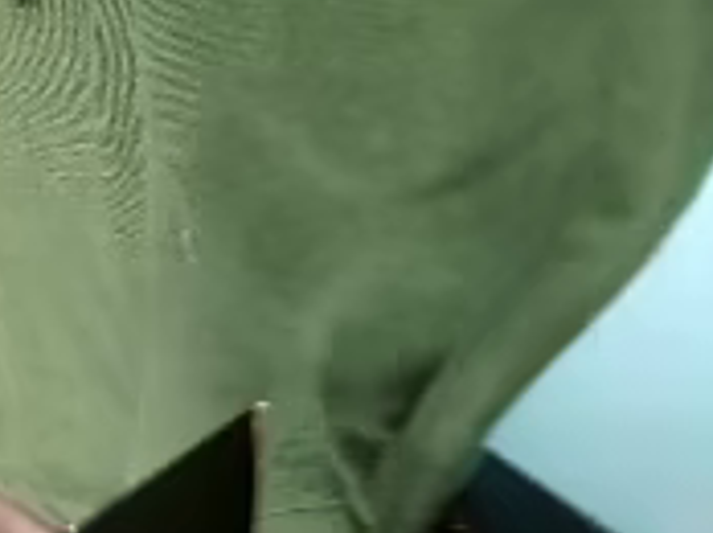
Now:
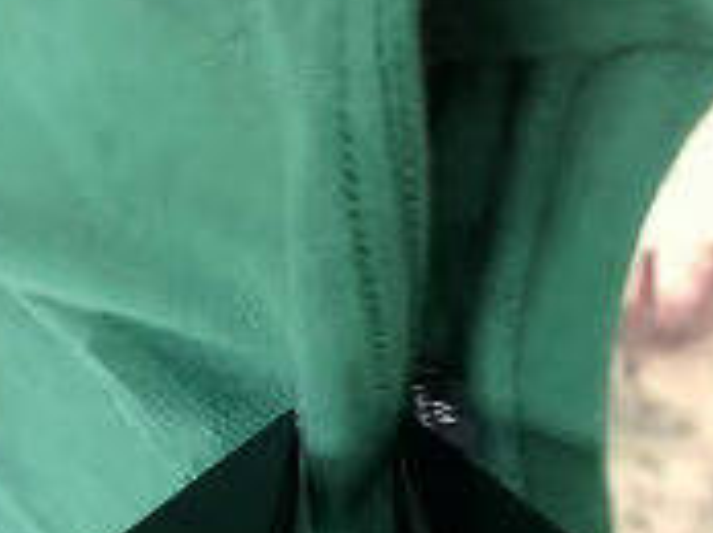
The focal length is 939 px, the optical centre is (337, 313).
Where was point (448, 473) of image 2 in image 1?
on the gripper
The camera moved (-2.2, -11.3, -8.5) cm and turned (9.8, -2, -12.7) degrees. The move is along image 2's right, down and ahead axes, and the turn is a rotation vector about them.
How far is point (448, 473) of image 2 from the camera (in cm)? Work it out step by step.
Same point in image 1: it moves with the camera, so can't triangulate
Estimated depth ≈ 16.4 cm
